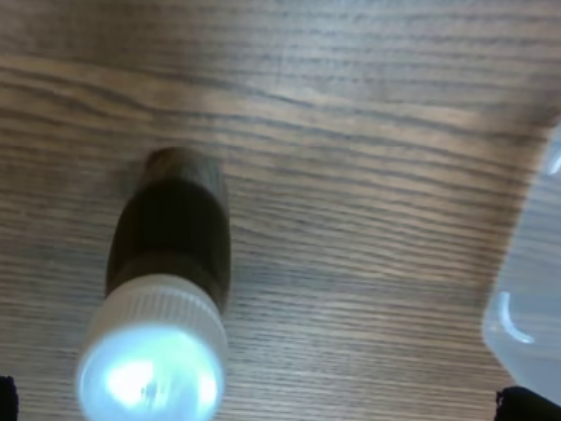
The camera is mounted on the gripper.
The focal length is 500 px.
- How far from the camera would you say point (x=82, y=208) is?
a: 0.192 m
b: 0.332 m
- a
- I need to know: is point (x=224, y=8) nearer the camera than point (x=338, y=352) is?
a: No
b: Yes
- b
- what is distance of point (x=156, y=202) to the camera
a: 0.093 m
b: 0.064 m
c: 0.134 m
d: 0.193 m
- c
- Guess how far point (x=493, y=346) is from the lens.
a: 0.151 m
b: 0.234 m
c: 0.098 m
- b
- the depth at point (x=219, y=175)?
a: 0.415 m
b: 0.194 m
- b
